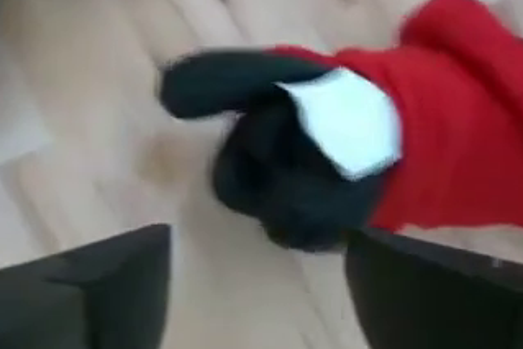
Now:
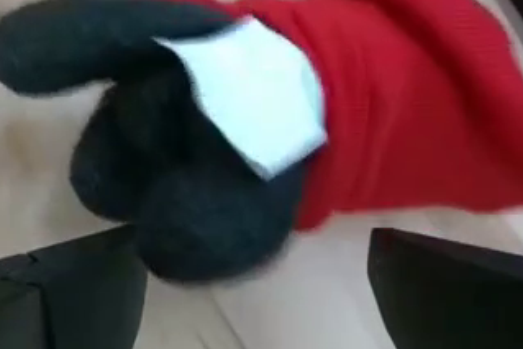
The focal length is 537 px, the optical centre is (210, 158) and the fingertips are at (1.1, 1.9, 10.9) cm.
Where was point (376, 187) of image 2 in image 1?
[445, 201]
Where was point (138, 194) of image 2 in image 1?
[258, 187]
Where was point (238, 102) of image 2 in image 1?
[332, 127]
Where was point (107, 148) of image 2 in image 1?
[236, 157]
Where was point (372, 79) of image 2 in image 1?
[442, 115]
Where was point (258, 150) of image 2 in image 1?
[344, 160]
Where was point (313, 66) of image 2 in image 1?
[393, 103]
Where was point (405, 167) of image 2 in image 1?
[472, 188]
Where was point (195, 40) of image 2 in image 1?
[303, 83]
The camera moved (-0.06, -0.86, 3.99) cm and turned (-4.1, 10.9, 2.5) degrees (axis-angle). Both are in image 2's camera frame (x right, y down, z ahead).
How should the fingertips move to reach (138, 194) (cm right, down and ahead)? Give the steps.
Match in image 1: (258, 187)
Lens distortion: small
Corrected for the turn = (258, 187) rotated by (4.1, -10.9, -2.5) degrees = (156, 149)
Shift in y = 149 - 194 = -45 px
Pixels from centre = 149 - 158 = -9 px
Depth = (focal length · move down - pixels from centre · move ahead) / shift = (537 · (-0.86) - (-9) · 3.99) / (-45) = (-461.82 - (-35.91)) / (-45) = -425.91 / (-45) = 9.5 cm
Right of the camera = (x - centre x) · depth / focal length = (138 - 210) · 9.5 / 537 = -1.3 cm
Down from the camera = (y - centre y) · depth / focal length = (194 - 158) · 9.5 / 537 = 0.6 cm
Offset = (right, down, depth) - fingertips = (-1.3, 0.6, 9.5) - (1.1, 1.9, 10.9) = (-2.4, -1.3, -1.4) cm
Would the fingertips close on that exact spot? maybe
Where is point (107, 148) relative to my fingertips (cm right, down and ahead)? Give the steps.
Match in image 1: (236, 157)
Lens distortion: small
Corrected for the turn = (236, 157) rotated by (4.1, -10.9, -2.5) degrees = (132, 119)
Shift in y = 119 - 148 = -29 px
Pixels from centre = 119 - 158 = -39 px
Depth = (focal length · move down - pixels from centre · move ahead) / shift = (537 · (-0.86) - (-39) · 3.99) / (-29) = (-461.82 - (-155.61)) / (-29) = -306.21 / (-29) = 10.6 cm
Right of the camera = (x - centre x) · depth / focal length = (107 - 210) · 10.6 / 537 = -2.0 cm
Down from the camera = (y - centre y) · depth / focal length = (148 - 158) · 10.6 / 537 = -0.2 cm
Offset = (right, down, depth) - fingertips = (-2.0, -0.2, 10.6) - (1.1, 1.9, 10.9) = (-3.1, -2.1, -0.3) cm
Would the fingertips close on that exact spot? no
